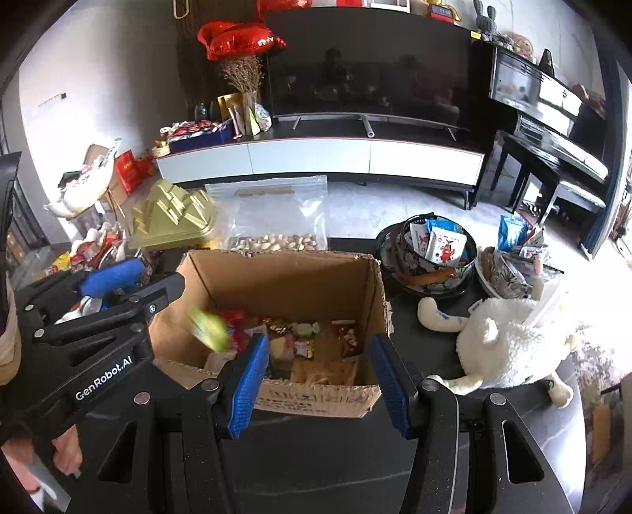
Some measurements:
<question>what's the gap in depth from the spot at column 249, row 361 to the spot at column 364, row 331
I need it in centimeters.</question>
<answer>Measured from the camera, the spot at column 364, row 331 sits behind the spot at column 249, row 361 by 21.7 centimetres.</answer>
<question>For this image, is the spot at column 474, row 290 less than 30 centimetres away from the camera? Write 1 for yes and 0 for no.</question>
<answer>0</answer>
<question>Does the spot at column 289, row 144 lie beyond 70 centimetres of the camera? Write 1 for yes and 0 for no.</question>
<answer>1</answer>
